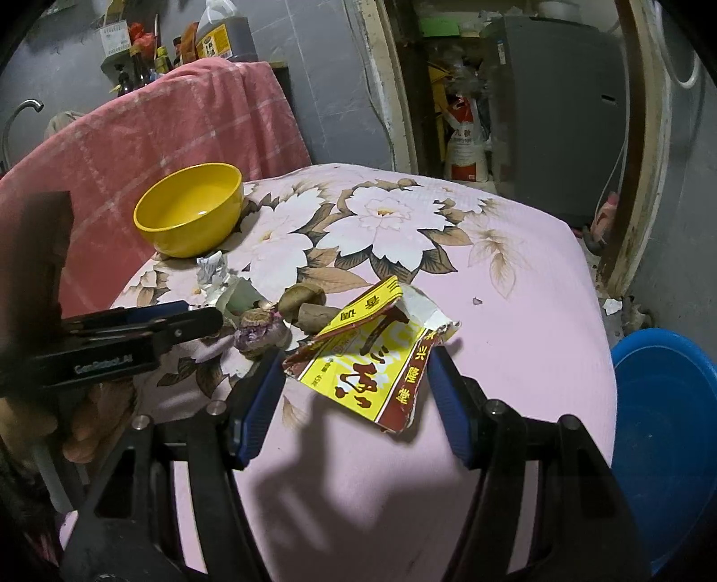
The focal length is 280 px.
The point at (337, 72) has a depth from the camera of 0.493 metres.
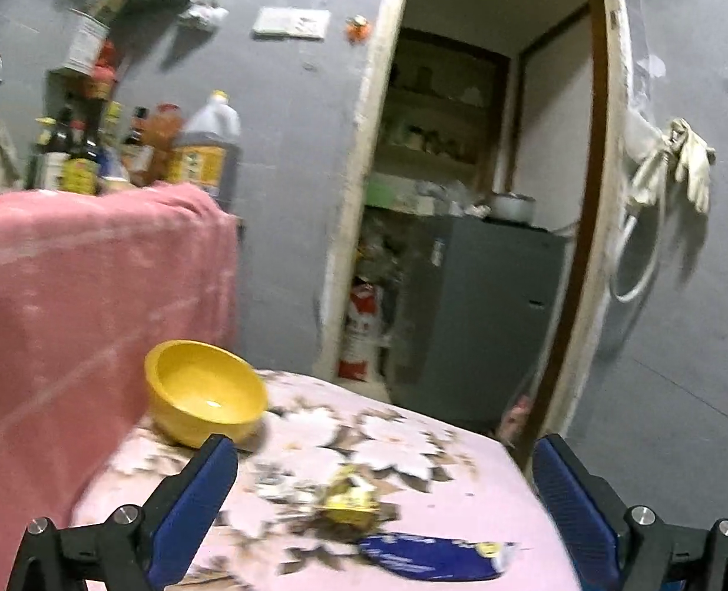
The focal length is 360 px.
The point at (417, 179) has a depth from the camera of 2.115 metres.
